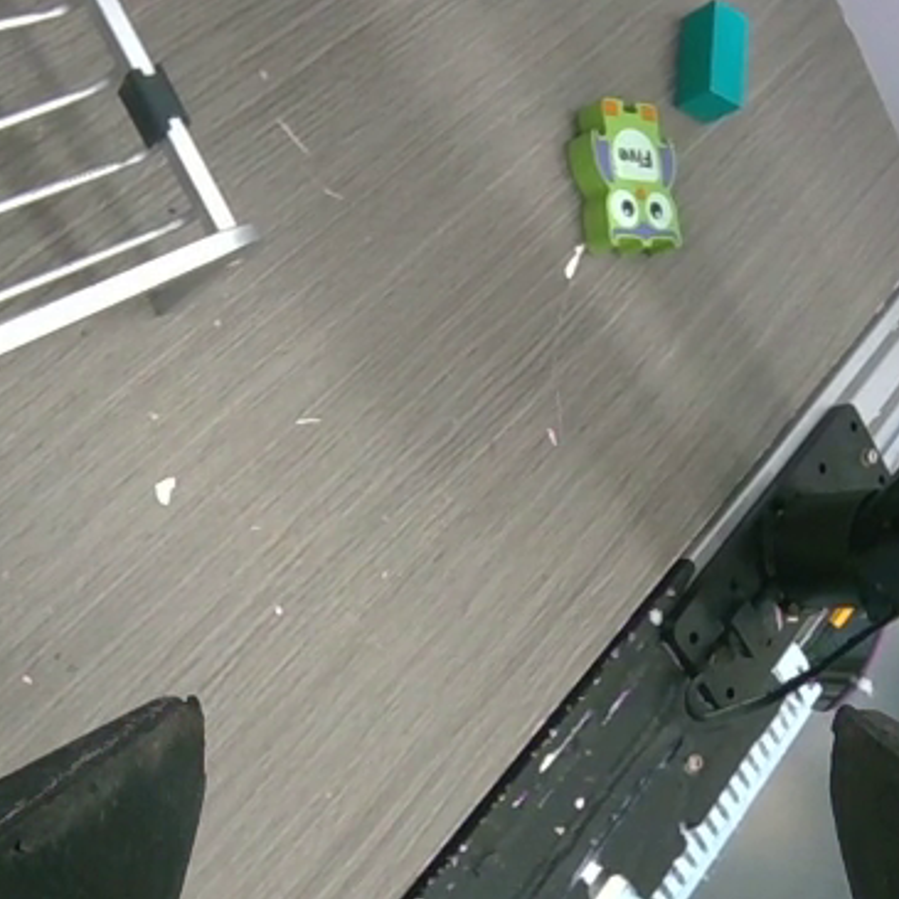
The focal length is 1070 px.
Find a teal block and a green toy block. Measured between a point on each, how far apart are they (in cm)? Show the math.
Teal block: at (717, 84), depth ≈ 54.1 cm
Green toy block: at (621, 158), depth ≈ 51.0 cm
Difference across the image ≈ 7.3 cm
Depth difference = 54.1 - 51.0 = 3.1 cm
Total distance = √(difference across the image² + depth difference²) = √(7.3² + 3.1²) = 7.9 cm
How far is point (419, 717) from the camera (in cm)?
46.0
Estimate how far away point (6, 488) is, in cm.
36.2
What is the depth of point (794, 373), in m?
0.61
